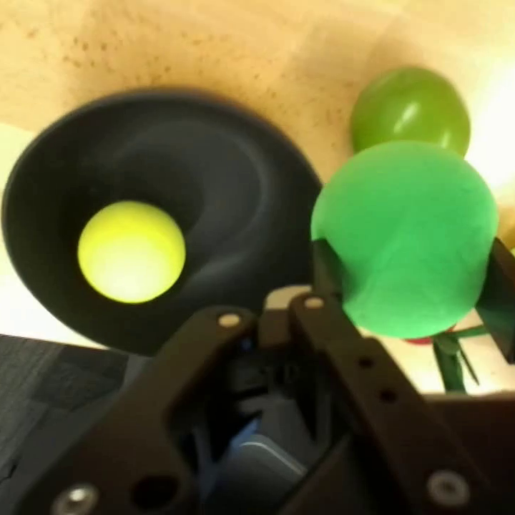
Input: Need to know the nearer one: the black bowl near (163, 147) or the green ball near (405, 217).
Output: the green ball
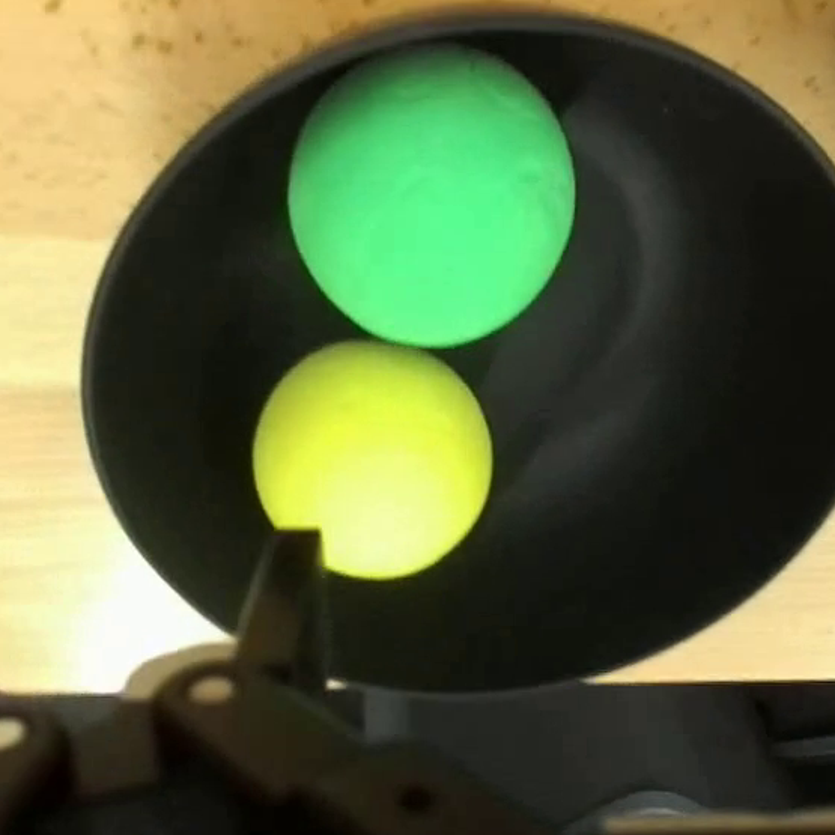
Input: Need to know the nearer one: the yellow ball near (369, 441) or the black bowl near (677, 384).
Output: the yellow ball
